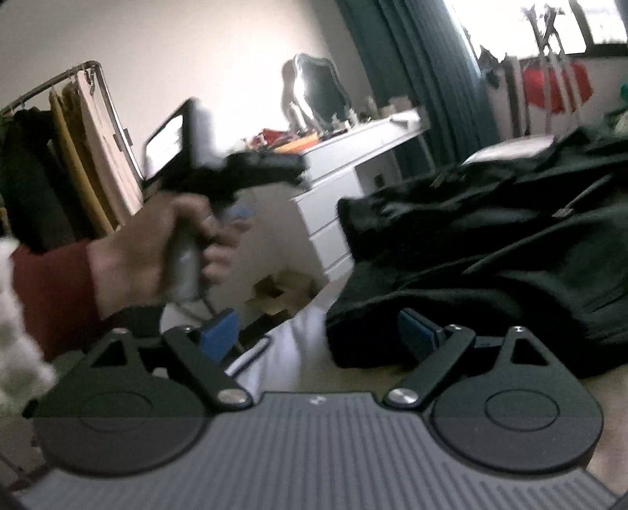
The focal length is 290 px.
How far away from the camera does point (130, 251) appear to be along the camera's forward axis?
0.205m

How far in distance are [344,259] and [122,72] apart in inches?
62.97

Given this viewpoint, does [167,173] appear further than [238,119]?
No

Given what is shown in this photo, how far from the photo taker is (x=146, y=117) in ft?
4.067

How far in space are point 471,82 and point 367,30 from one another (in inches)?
35.96

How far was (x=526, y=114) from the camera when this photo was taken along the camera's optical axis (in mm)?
1071

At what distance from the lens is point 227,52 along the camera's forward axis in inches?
57.08

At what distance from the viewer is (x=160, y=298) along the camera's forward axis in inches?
8.92

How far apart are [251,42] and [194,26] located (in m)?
0.403

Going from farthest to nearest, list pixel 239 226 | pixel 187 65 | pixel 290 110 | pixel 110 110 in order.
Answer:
pixel 290 110 > pixel 187 65 > pixel 110 110 > pixel 239 226

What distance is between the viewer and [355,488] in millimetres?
34

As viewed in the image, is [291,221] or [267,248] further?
[267,248]

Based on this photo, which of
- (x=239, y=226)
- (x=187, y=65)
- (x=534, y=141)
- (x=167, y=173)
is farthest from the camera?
(x=187, y=65)

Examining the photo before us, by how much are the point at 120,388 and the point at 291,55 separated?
214.7cm

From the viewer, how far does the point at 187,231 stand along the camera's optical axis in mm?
225

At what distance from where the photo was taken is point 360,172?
2.077 m

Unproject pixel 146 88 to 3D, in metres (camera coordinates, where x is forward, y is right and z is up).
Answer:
(1.212, -0.942, 0.854)

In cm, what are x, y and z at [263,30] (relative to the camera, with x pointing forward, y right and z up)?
(156.9, -38.7, 145.8)

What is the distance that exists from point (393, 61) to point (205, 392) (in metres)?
2.325

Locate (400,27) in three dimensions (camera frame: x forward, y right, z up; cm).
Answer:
(161.7, 56.2, 156.4)

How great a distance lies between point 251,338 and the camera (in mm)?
1609

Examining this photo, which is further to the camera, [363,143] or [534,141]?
[363,143]

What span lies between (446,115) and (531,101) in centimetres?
80.3
